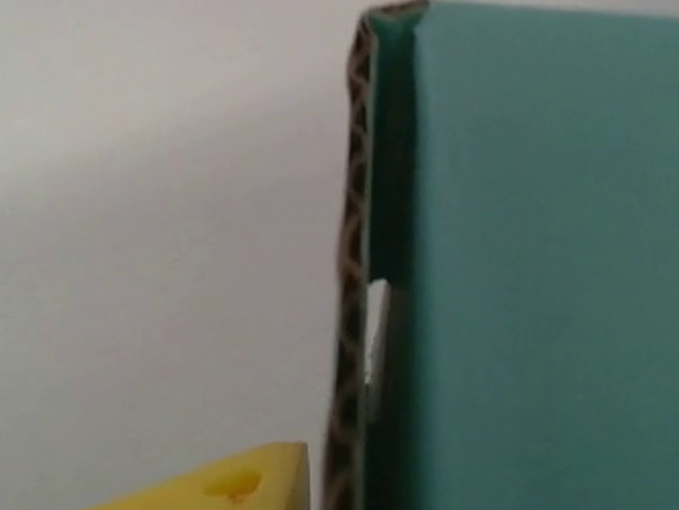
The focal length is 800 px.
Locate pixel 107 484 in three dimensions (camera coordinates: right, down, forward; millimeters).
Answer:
(-38, 37, 136)

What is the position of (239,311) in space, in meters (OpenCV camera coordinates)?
(-0.019, 0.010, 0.156)

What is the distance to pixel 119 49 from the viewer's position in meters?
0.197

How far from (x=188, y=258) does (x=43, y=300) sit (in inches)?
1.12

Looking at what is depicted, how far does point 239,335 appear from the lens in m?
0.153

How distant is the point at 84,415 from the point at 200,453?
0.022m

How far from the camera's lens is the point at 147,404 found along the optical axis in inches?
5.67

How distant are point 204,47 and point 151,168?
0.041 m

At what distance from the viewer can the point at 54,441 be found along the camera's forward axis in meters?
0.140

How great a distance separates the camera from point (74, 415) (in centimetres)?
14.2

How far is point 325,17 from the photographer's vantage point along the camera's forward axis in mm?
207

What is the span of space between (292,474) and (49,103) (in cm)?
13.3

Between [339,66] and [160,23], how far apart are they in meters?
0.049

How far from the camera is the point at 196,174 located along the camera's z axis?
0.175 meters

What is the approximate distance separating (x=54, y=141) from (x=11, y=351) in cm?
5.2

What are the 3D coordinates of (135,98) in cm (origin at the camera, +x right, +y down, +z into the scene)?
(-4.8, -3.7, 18.7)

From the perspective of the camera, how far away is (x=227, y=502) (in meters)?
0.078

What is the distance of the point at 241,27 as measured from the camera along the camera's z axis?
20.4 cm
